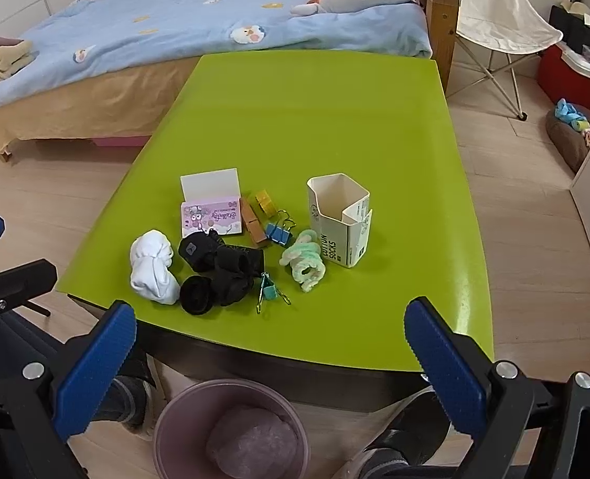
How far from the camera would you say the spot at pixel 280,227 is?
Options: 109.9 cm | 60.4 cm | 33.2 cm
33.2 cm
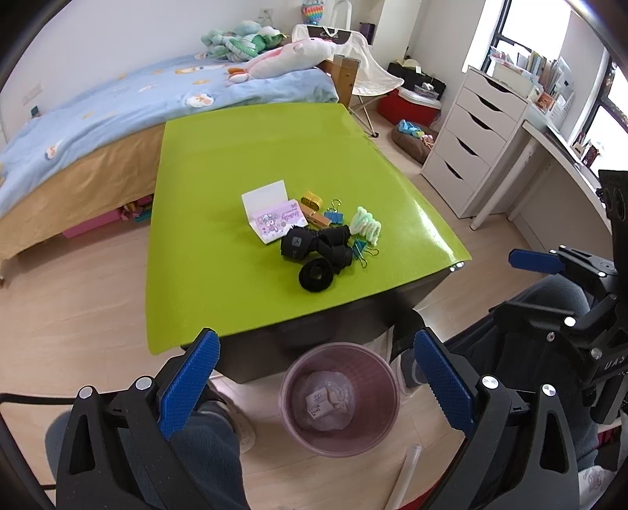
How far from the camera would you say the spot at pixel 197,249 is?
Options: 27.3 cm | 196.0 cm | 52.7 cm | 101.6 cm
27.3 cm
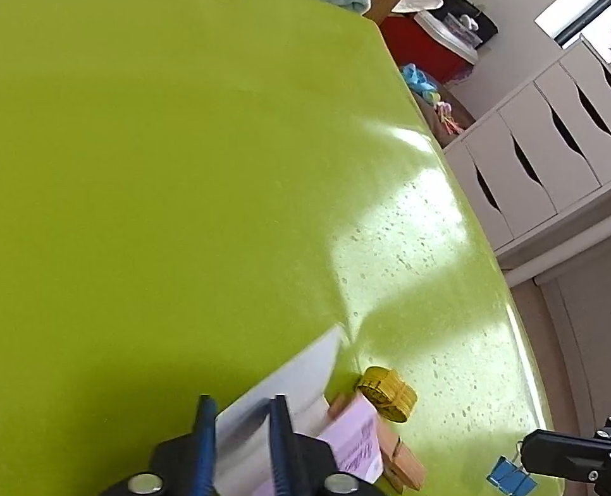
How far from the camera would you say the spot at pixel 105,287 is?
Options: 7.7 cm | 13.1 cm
13.1 cm
